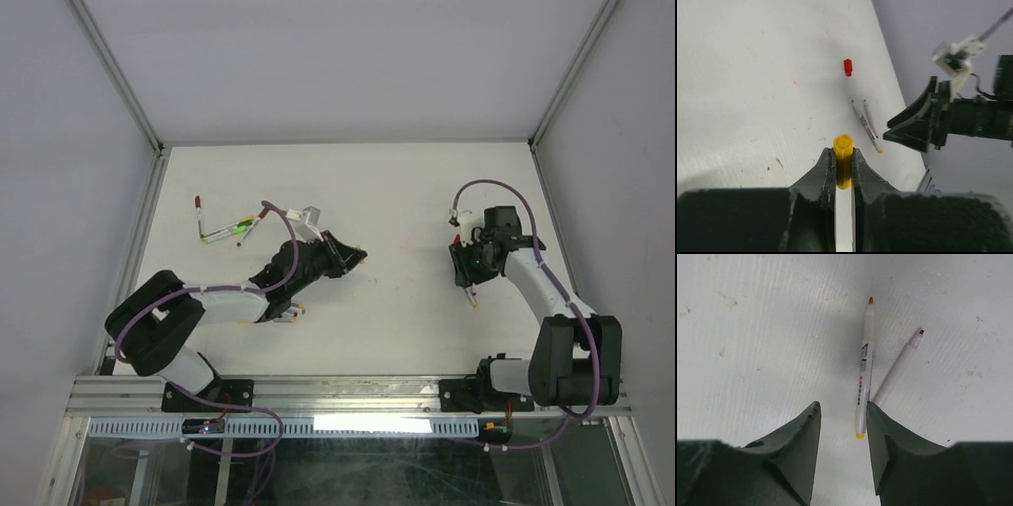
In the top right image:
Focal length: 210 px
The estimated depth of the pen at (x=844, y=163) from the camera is 126 mm.
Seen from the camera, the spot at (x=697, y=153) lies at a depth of 184 mm.
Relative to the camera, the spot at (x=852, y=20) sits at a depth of 483 mm.
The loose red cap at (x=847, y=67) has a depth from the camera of 406 mm.
